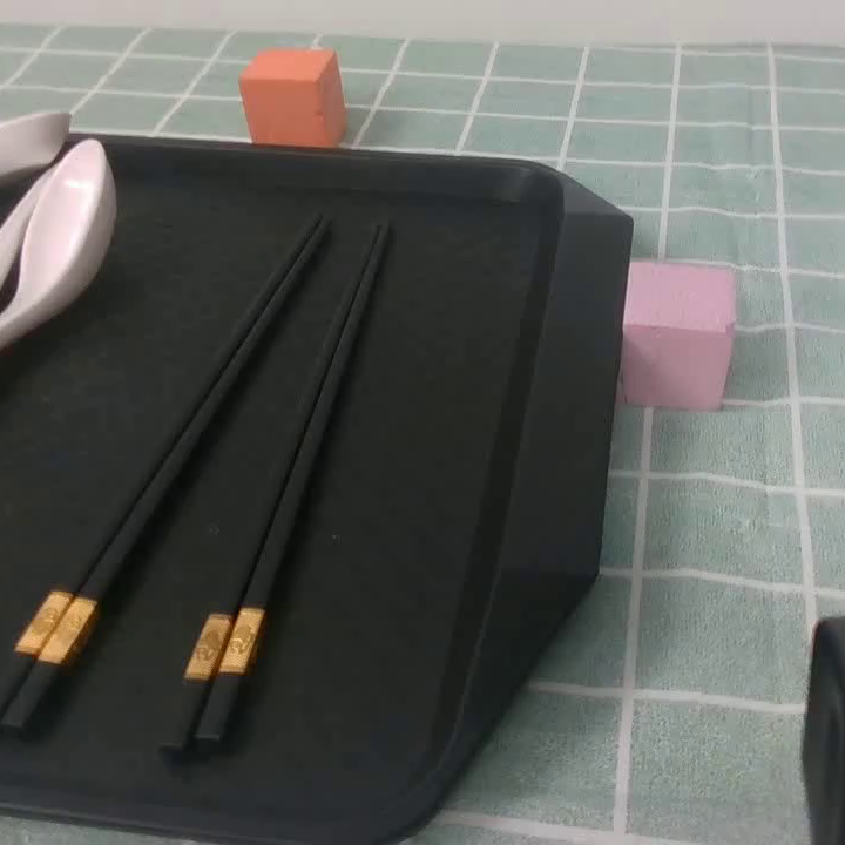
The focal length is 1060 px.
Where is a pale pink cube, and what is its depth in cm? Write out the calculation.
Position in the image: (681, 295)
Opposite edges: (672, 407), (684, 265)
Size in the image = sqrt((684 - 672)^2 + (407 - 265)^2) = 143 px
Real size: about 4.7 cm
Depth = focal length * real size / size in the image = 1060 * 4.7 / 143 = 34.8 cm
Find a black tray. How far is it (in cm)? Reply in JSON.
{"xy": [446, 547], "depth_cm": 30.7}
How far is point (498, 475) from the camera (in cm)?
32.7
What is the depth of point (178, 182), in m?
0.456
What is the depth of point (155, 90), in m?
0.529
